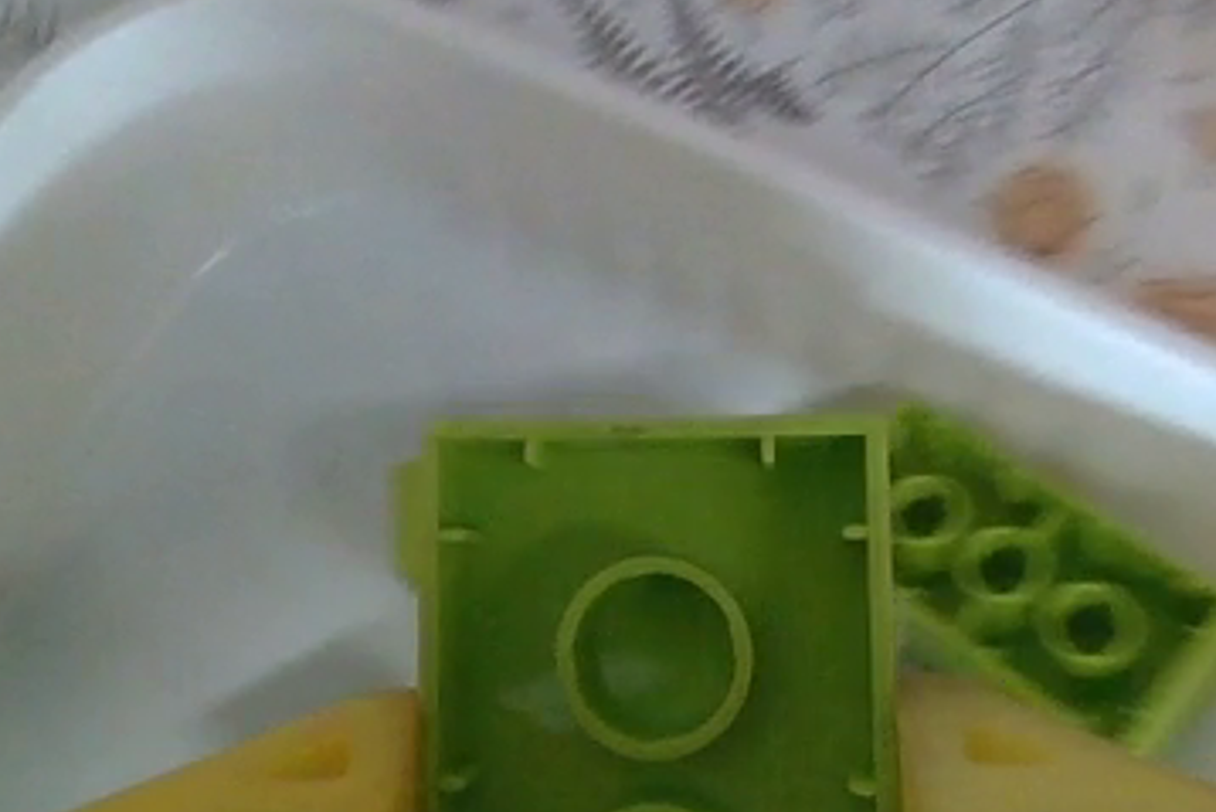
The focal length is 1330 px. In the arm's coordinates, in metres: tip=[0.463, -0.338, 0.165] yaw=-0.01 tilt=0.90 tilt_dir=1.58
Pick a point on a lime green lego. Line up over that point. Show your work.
Lime green lego: at (660, 643)
Where the gripper would land: (662, 758)
Offset right in the image ~ 0.000 m
Offset up in the image ~ 0.005 m
Image right, in the arm's axes = (cos(yaw), sin(yaw)) = (cos(-0.01), sin(-0.01)) = (1.000, -0.010)
Image up, in the arm's axes = (-sin(yaw), cos(yaw)) = (0.010, 1.000)
Move = offset right * image right + offset up * image up = 0.000 * (1.000, -0.010) + 0.005 * (0.010, 1.000) = (0.000, 0.005) m
Goal = tip + move = (0.463, -0.338) + (0.000, 0.005) = (0.463, -0.333) m
Distance to move = sqrt(0.000**2 + 0.005**2) = 0.005 m
Lined up before moving (within 0.02 m)? 0.005 < 0.02, so yes
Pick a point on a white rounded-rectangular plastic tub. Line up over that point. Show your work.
White rounded-rectangular plastic tub: at (39, 528)
Where the gripper would land: (662, 758)
Offset right in the image ~ -0.118 m
Offset up in the image ~ 0.054 m
Image right, in the arm's axes = (cos(yaw), sin(yaw)) = (cos(-0.01), sin(-0.01)) = (1.000, -0.010)
Image up, in the arm's axes = (-sin(yaw), cos(yaw)) = (0.010, 1.000)
Move = offset right * image right + offset up * image up = -0.118 * (1.000, -0.010) + 0.054 * (0.010, 1.000) = (-0.117, 0.055) m
Goal = tip + move = (0.463, -0.338) + (-0.117, 0.055) = (0.346, -0.283) m
Distance to move = sqrt((-0.117)**2 + 0.055**2) = 0.129 m
Lined up before moving (within 0.02 m)? 0.129 >= 0.02, so no
